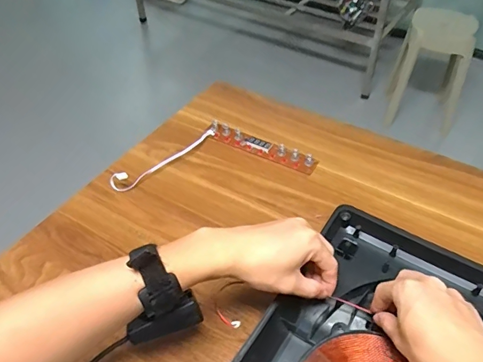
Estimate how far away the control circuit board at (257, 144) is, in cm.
72.0
